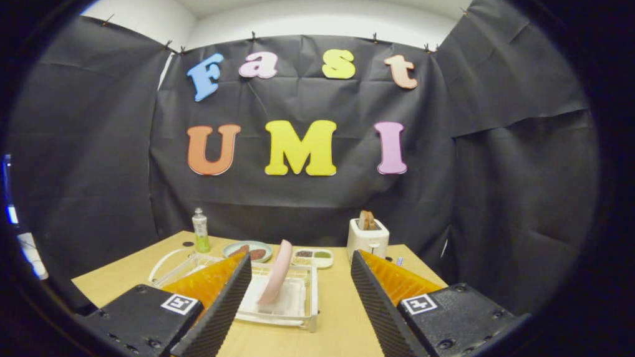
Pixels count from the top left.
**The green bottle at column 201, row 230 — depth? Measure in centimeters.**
68 cm

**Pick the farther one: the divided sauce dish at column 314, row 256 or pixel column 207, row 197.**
pixel column 207, row 197

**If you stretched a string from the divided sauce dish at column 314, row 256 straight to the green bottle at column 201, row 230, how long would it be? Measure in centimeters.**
46 cm

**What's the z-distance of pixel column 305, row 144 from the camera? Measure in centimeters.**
96 cm

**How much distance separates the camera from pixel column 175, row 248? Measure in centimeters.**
65 cm

